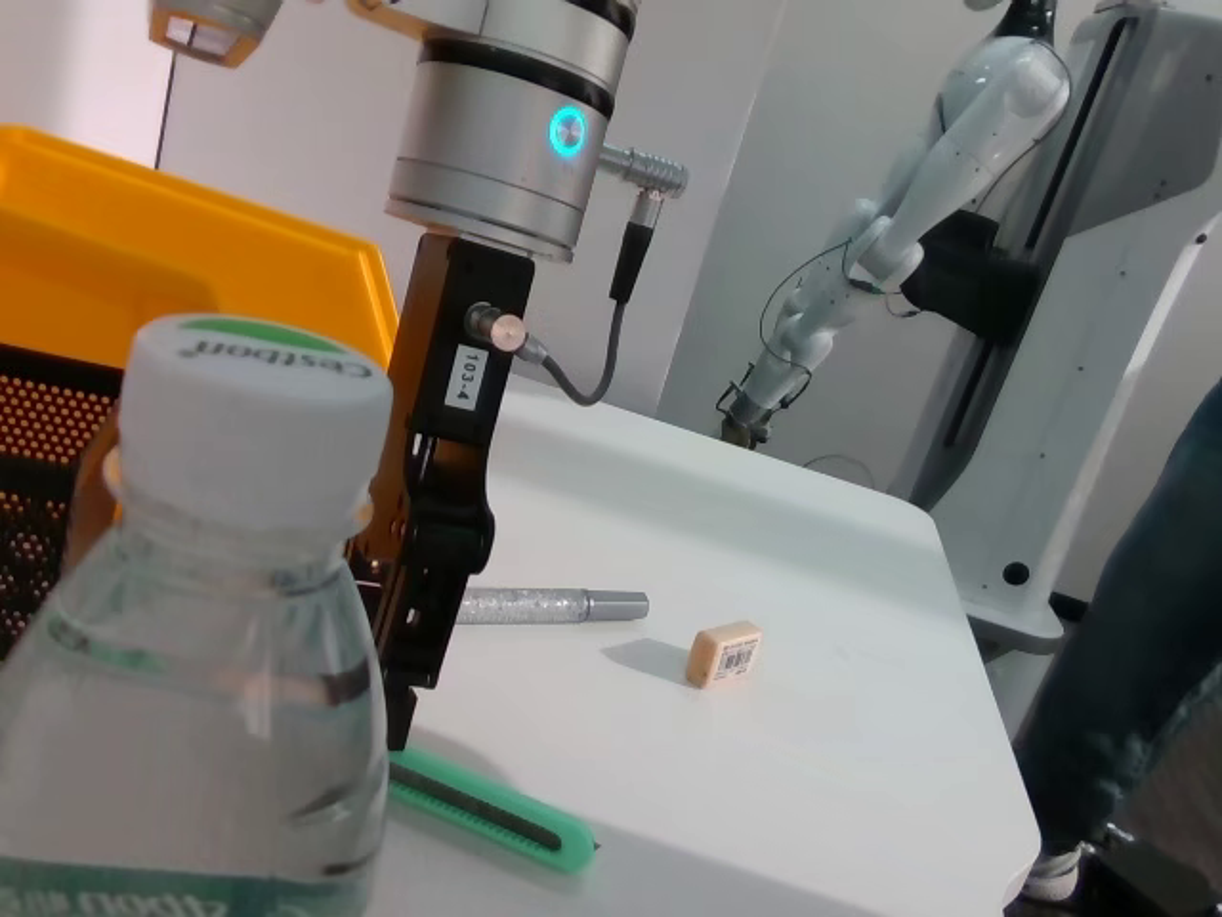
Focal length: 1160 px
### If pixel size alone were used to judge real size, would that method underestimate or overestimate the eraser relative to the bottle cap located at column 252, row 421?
underestimate

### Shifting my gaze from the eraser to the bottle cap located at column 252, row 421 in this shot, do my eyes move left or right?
left

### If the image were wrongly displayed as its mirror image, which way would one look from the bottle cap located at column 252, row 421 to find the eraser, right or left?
left

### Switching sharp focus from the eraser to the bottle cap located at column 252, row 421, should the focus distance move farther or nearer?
nearer

